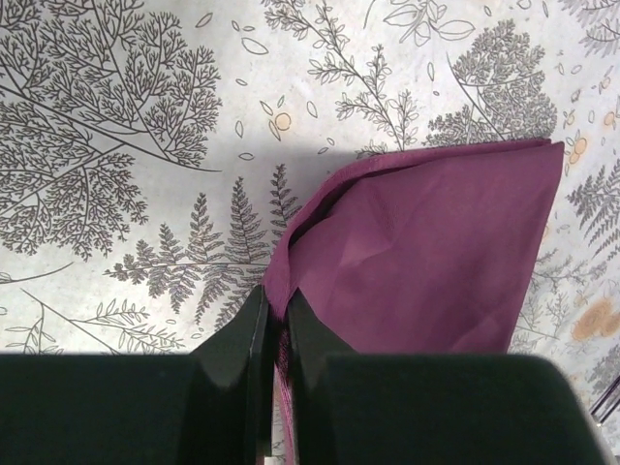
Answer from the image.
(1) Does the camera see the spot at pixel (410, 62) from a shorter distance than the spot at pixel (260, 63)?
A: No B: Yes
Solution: A
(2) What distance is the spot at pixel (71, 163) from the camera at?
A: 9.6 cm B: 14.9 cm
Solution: B
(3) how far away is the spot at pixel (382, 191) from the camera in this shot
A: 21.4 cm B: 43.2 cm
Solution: A
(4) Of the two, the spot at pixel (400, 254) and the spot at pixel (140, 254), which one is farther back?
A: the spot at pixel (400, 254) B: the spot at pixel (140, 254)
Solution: A
